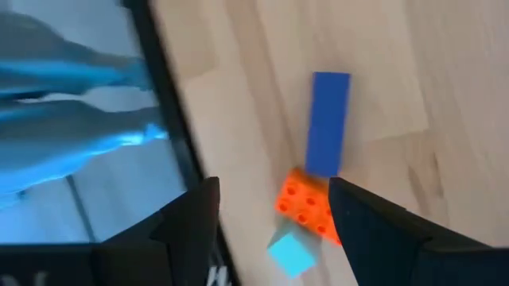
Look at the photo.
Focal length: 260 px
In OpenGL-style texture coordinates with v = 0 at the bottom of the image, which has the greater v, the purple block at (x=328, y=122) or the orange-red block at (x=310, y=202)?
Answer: the purple block
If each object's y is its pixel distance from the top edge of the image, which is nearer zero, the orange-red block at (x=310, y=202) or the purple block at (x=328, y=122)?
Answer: the purple block
